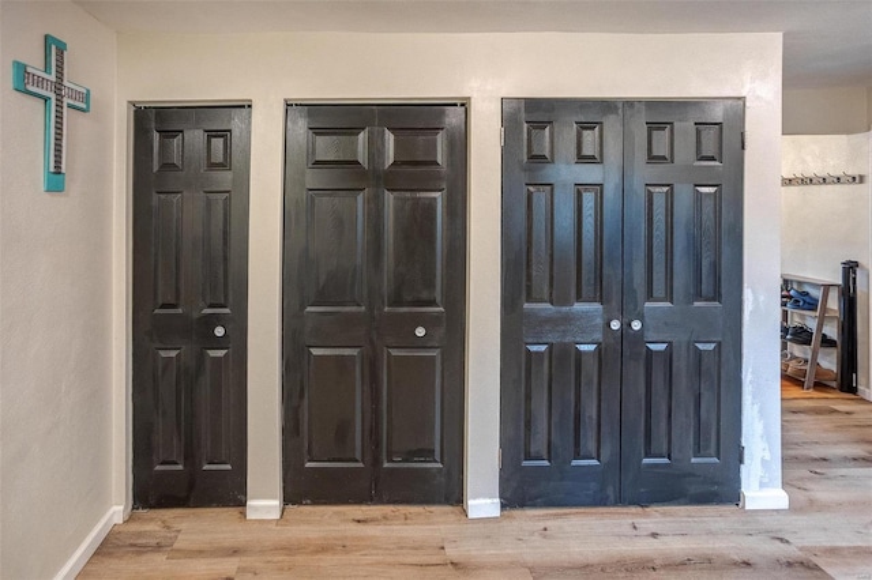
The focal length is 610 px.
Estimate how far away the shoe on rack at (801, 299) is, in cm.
560.9
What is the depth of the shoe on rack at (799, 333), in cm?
562.9
